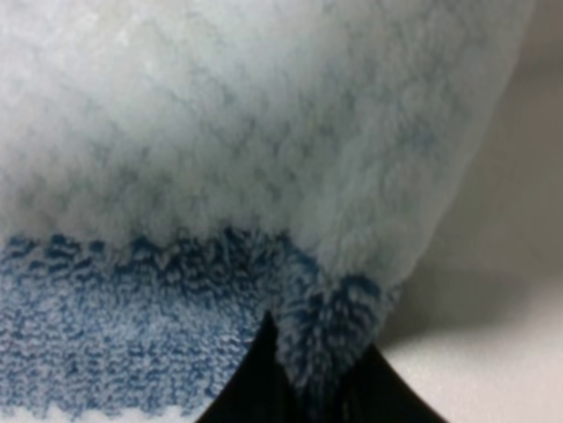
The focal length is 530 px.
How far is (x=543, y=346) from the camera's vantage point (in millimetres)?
106

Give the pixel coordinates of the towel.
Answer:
(265, 132)

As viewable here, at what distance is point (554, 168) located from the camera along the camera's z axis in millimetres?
92

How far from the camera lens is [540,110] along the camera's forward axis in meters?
0.090

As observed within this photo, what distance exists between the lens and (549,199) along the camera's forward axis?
9.5 cm

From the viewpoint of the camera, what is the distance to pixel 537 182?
0.094m

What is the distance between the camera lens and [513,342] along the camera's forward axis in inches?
4.20

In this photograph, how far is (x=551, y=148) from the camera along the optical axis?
0.300 feet

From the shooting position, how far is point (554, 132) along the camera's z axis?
90mm
